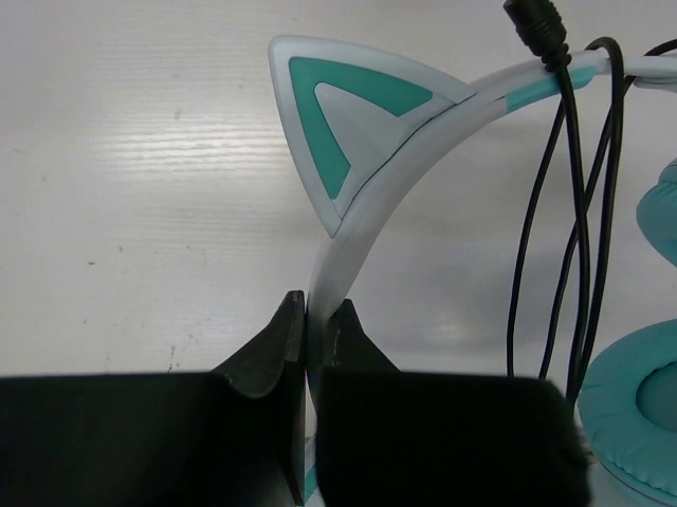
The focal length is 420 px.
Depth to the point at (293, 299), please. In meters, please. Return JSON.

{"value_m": 0.134}

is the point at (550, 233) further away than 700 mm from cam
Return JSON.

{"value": false}

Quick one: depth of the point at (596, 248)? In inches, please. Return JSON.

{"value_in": 13.3}

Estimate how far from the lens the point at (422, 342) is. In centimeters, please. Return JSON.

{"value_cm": 34.9}

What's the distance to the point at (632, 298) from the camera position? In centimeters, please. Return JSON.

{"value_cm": 35.2}

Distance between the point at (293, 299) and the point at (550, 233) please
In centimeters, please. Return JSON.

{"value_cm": 27.4}

